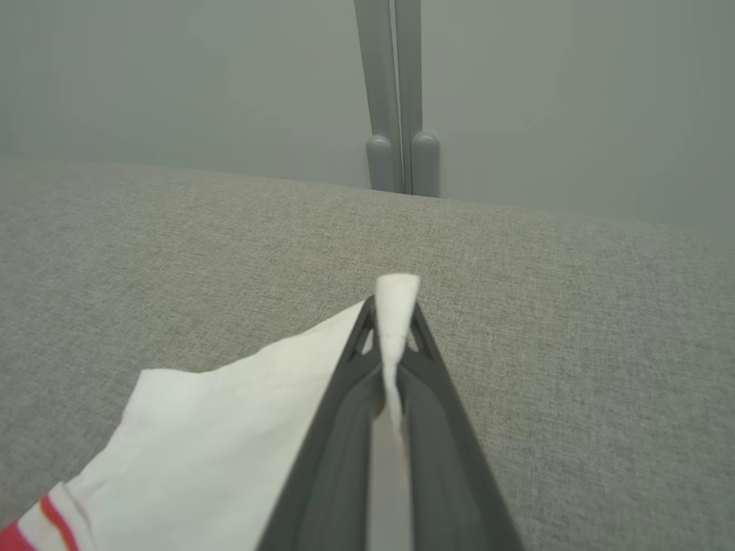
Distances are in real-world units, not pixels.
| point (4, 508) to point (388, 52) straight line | 0.483 m |
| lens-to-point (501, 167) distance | 0.516 m |
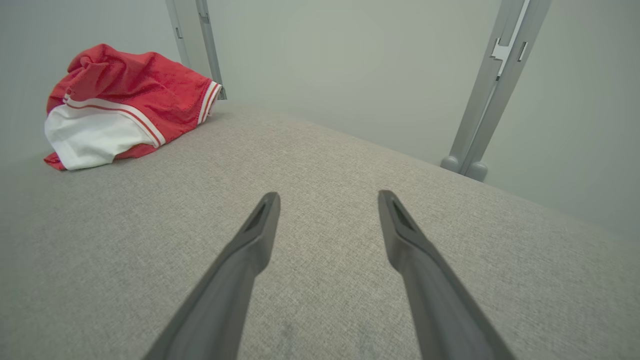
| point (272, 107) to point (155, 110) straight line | 0.623 m |
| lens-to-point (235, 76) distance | 1.018 m |
